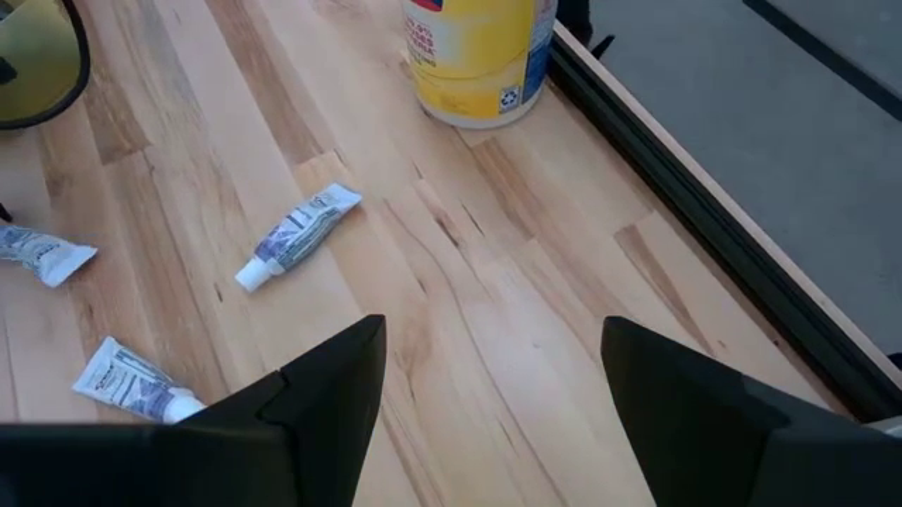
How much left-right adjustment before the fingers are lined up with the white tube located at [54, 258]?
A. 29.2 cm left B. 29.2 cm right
A
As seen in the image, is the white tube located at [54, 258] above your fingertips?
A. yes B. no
A
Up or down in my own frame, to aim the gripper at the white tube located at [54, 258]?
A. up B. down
B
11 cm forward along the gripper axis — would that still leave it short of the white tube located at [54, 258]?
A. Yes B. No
A
